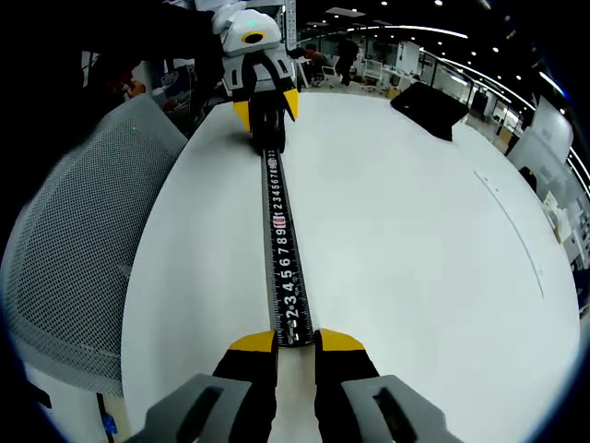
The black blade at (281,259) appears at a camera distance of 15.3 cm.
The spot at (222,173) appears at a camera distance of 23.3 cm.
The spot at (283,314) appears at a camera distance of 12.4 cm.
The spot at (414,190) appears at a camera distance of 21.2 cm.
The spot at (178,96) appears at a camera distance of 80.7 cm.
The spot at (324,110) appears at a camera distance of 37.0 cm.
